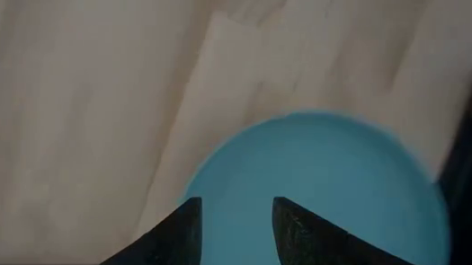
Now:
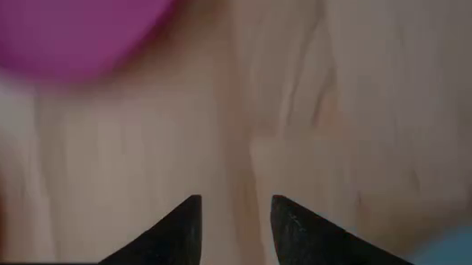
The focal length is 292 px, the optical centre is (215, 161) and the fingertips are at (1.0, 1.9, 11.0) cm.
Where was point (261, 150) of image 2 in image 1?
[219, 27]
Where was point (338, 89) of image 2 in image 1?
[286, 8]
